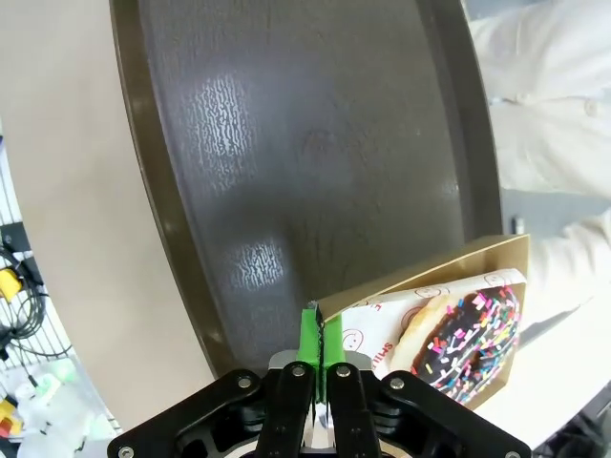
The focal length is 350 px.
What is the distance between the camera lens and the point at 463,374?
0.558 feet

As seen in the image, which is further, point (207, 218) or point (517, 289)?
point (207, 218)

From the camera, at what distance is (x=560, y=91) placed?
38.4cm

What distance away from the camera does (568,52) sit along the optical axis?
1.129 feet

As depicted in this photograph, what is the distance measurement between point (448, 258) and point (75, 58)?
1.756 ft

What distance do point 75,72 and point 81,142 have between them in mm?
109

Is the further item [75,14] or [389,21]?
[75,14]

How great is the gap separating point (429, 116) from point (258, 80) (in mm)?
166

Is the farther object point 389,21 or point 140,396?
point 140,396

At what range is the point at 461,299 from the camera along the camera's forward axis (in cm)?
15.8

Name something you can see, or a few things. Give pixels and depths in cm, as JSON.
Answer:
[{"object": "dark tray", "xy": [315, 142], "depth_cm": 29.2}, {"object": "sprinkled donut", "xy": [459, 335], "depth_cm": 15.9}]

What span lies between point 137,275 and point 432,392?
476mm

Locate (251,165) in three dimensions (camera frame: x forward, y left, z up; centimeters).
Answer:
(28.3, 4.6, 5.9)

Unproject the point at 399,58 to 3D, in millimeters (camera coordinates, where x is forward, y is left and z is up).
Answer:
(291, -88, 169)

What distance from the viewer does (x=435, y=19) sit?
0.285 meters

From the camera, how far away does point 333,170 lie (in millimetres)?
301

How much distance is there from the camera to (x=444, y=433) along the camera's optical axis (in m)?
0.077

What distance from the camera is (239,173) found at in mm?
281
